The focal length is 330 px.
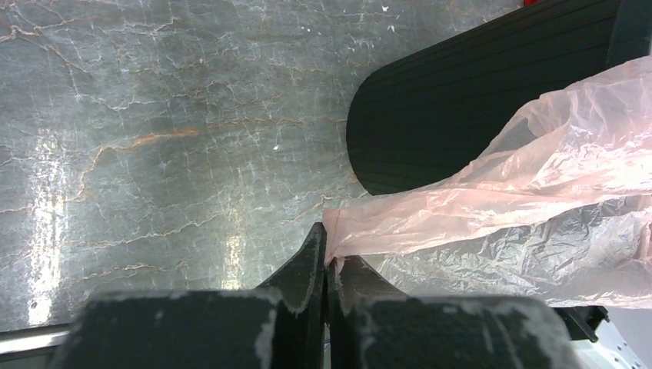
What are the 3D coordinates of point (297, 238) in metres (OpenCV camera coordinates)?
(-0.038, 0.059, 0.372)

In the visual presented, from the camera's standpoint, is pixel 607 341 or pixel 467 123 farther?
pixel 607 341

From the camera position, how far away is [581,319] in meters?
0.481

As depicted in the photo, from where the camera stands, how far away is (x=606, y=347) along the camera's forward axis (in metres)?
0.473

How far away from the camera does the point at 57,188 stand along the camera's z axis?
9.92 inches

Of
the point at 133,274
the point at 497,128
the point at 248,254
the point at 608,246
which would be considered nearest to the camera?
the point at 608,246

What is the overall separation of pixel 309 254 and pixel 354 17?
1.185ft

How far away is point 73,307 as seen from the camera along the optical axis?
10.42 inches

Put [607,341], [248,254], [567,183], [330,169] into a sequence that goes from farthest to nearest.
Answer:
[607,341] > [330,169] > [248,254] > [567,183]

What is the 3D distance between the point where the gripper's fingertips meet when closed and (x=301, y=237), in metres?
0.231

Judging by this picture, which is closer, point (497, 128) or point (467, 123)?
point (497, 128)

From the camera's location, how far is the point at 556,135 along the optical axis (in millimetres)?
135

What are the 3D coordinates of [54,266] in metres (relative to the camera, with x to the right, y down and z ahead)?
(-0.215, 0.063, 0.255)

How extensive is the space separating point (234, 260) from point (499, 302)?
1.080 ft

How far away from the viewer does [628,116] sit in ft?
0.456

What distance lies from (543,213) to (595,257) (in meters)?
0.064

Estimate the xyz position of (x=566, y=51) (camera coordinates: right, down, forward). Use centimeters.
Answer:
(13.6, -7.8, 19.1)

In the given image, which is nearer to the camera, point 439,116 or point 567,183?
point 567,183

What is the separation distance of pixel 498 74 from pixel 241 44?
22.9cm

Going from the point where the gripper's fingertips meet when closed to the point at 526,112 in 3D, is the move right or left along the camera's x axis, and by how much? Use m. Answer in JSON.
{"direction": "right", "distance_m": 0.087}

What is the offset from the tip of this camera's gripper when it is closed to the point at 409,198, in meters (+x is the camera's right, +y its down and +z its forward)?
(0.031, -0.014, -0.026)

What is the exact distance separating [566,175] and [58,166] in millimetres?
328

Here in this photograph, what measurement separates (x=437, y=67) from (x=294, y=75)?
0.146 meters

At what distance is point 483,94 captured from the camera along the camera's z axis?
0.238 meters

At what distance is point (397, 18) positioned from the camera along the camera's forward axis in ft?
1.384

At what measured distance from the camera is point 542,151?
5.31 inches

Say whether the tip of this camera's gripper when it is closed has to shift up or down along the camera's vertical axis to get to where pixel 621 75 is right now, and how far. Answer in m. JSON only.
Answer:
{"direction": "up", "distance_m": 0.066}
